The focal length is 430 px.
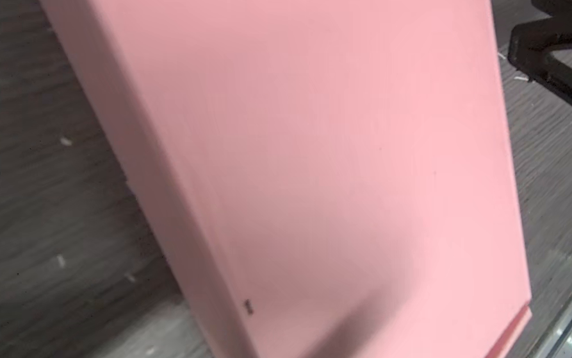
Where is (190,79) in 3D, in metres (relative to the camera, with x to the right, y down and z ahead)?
(-0.016, -0.016, 0.076)

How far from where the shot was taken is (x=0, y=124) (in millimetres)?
99

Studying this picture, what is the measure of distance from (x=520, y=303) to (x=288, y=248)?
0.339 feet

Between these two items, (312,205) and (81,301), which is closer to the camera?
(312,205)

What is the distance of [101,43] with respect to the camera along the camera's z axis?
73mm

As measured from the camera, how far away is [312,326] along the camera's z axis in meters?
0.097

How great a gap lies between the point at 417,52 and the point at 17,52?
0.089m

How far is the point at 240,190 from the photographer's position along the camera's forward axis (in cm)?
8.3

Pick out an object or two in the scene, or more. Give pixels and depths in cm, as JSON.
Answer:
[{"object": "box", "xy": [280, 119], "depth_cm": 8.6}]

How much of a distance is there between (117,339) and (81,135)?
0.050 meters

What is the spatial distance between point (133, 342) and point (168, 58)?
0.079 meters

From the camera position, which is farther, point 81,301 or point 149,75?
point 81,301

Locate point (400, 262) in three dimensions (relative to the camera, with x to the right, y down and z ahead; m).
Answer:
(0.030, 0.020, 0.110)

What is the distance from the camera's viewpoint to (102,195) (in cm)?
11.1

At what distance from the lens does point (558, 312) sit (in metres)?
0.272

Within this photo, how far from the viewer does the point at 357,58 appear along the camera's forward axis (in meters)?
0.093

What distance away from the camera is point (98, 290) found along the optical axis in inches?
4.52

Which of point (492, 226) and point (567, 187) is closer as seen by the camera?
point (492, 226)
